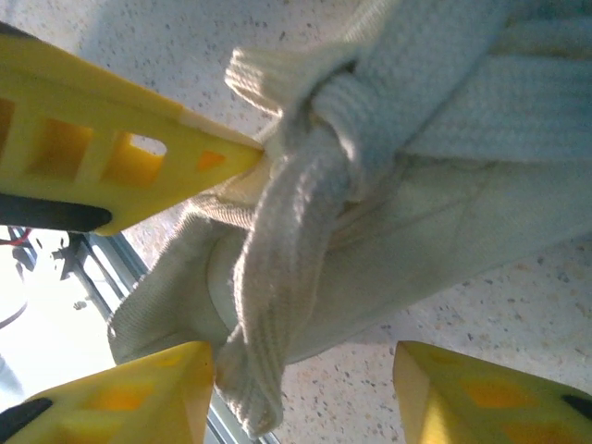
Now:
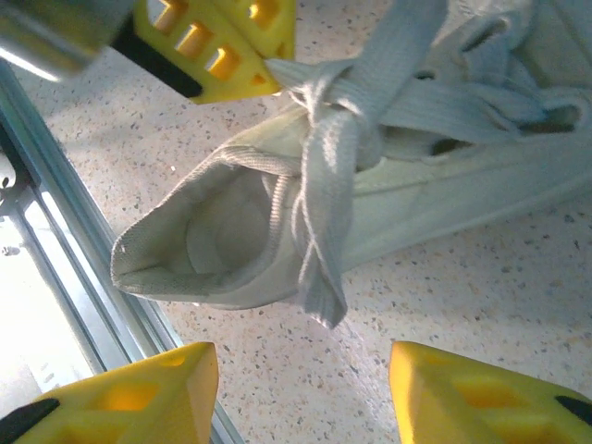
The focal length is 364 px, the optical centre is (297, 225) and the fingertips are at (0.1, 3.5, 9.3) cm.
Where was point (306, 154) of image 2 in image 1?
[259, 209]
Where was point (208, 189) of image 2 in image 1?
[199, 243]
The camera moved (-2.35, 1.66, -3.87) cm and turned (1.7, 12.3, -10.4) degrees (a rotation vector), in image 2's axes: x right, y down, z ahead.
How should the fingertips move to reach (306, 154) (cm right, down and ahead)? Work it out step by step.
Match in image 1: (259, 209)
Lens distortion: small
Without the rotation = (259, 209) rotated by (-1.7, -12.3, 10.4) degrees = (180, 205)
Parallax in x = 180 - 306 = -126 px
Pixels from centre = 180 - 297 = -117 px
Depth = (focal length * move right - pixels from centre * move ahead) / parallax = (364 * (-2.35) - (-117) * (-3.87)) / (-126) = (-855.4 - 452.79) / (-126) = -1308.19 / (-126) = 10.4 cm
Right of the camera = (x - centre x) * depth / focal length = (306 - 297) * 10.4 / 364 = 0.3 cm
Down from the camera = (y - centre y) * depth / focal length = (154 - 225) * 10.4 / 364 = -2.0 cm
Offset = (right, down, depth) - fingertips = (0.3, -2.0, 10.4) - (0.1, 3.5, 9.3) = (0.2, -5.5, 1.1) cm
Between the fingers? no
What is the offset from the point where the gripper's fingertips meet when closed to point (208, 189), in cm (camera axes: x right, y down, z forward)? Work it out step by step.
Match in image 1: (199, 243)
Lens distortion: small
Without the rotation = (199, 243) rotated by (-1.7, -12.3, 10.4) degrees = (106, 229)
Parallax in x = 106 - 208 = -102 px
Pixels from centre = 106 - 297 = -191 px
Depth = (focal length * move right - pixels from centre * move ahead) / parallax = (364 * (-2.35) - (-191) * (-3.87)) / (-102) = (-855.4 - 739.17) / (-102) = -1594.57 / (-102) = 15.6 cm
Right of the camera = (x - centre x) * depth / focal length = (208 - 297) * 15.6 / 364 = -3.8 cm
Down from the camera = (y - centre y) * depth / focal length = (189 - 225) * 15.6 / 364 = -1.5 cm
Offset = (right, down, depth) - fingertips = (-3.8, -1.5, 15.6) - (0.1, 3.5, 9.3) = (-3.9, -5.0, 6.3) cm
Between the fingers? no
